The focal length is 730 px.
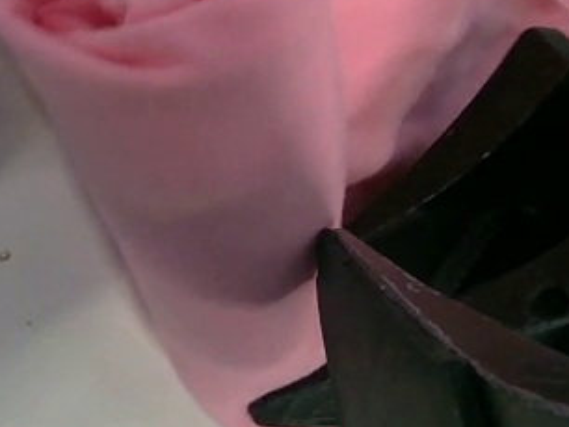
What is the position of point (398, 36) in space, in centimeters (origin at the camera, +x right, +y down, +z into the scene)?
(3.1, -4.9, 20.2)

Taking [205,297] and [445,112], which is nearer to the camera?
[205,297]

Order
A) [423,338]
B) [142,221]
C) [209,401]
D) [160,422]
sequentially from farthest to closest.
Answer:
[160,422]
[209,401]
[142,221]
[423,338]

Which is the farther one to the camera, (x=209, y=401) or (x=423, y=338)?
(x=209, y=401)

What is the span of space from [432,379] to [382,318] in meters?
0.02

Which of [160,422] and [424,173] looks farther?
[160,422]

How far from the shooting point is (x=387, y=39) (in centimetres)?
20.0

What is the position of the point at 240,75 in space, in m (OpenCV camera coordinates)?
(-0.008, -0.024, 0.127)

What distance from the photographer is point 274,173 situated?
143 mm

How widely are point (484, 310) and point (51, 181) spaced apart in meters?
0.11

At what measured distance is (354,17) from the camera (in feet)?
0.61

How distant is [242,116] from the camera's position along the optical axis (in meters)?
0.13

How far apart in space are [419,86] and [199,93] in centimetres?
10.8

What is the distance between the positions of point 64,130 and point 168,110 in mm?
24

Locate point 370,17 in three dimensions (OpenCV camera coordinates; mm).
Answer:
(22, -51, 191)

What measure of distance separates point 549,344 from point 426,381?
0.329ft

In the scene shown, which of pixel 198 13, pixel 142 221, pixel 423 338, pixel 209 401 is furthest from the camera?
pixel 209 401

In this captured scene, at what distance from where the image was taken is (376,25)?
0.19 metres

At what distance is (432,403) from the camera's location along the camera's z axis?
0.09 m

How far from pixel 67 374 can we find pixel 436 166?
0.378 feet

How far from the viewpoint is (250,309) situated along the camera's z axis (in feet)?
0.55

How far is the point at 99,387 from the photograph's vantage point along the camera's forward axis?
20.2 centimetres

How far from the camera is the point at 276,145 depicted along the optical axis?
13.9 centimetres
